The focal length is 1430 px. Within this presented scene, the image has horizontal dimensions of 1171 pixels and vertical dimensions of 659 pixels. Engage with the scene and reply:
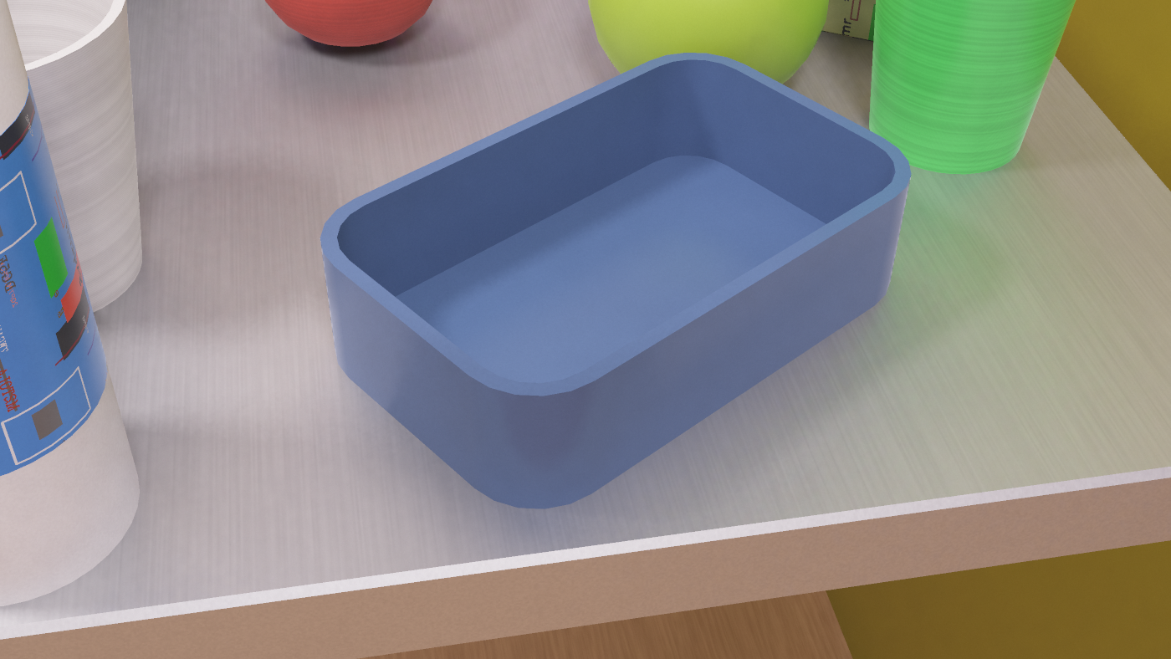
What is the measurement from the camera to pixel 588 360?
39.1cm

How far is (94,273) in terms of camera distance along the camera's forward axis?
0.40m

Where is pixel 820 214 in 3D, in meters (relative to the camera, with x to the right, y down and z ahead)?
(0.072, -0.035, 0.439)

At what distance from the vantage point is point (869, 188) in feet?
1.37

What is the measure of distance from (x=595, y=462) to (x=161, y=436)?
114 mm

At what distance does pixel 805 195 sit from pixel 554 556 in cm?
15.6

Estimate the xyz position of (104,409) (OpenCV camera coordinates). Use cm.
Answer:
(-11.0, 1.8, 32.7)

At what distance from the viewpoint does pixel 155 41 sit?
52.3 centimetres

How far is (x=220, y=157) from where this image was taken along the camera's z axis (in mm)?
467

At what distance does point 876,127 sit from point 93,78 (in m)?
0.25

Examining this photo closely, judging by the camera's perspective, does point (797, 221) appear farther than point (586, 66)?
No

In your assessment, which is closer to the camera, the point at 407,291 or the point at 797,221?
the point at 407,291

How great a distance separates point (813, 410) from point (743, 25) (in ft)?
0.44

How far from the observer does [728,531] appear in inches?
13.79

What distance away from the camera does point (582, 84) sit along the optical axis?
505 mm

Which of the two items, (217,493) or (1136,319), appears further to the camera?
(1136,319)

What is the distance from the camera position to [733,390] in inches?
15.03
